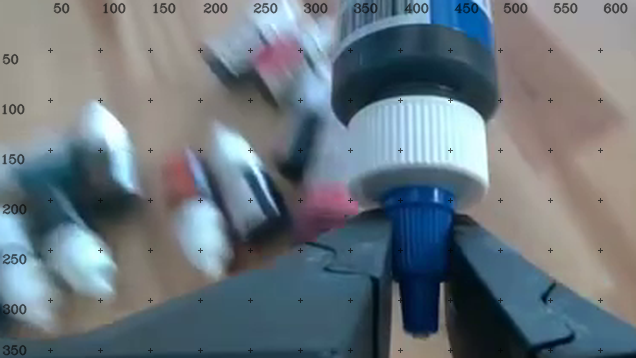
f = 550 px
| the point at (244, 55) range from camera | 235 mm |
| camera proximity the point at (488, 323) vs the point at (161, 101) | The point at (488, 323) |
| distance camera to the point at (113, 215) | 220 mm |
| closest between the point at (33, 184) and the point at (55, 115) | The point at (33, 184) |
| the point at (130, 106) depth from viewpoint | 254 mm |
